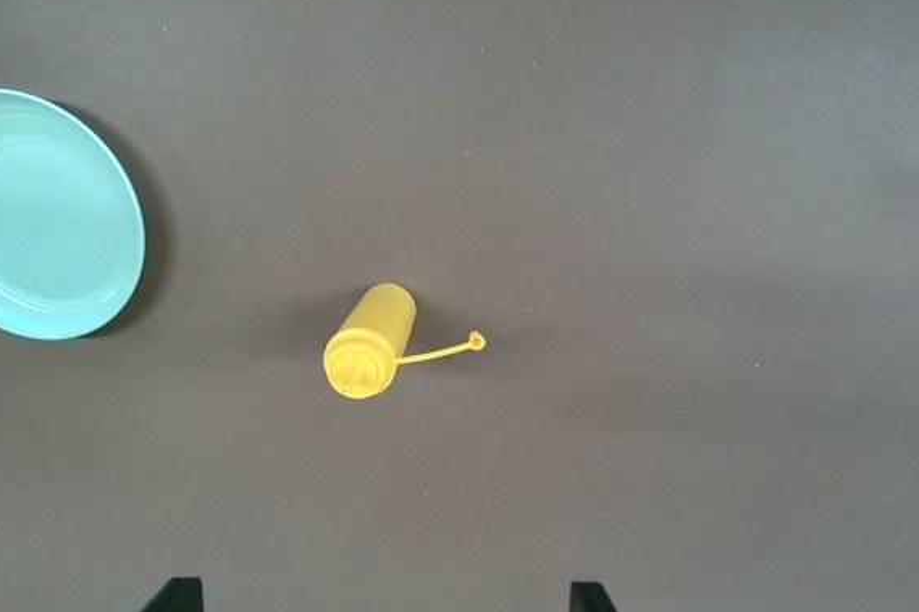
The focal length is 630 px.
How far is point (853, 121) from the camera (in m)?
0.459
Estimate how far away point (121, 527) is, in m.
0.634
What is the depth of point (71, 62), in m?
0.480
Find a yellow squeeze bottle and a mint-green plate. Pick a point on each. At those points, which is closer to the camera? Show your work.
Yellow squeeze bottle: pixel (362, 357), depth ~ 39.3 cm
Mint-green plate: pixel (29, 233), depth ~ 52.5 cm
Depths: 39.3 < 52.5
Closer: yellow squeeze bottle
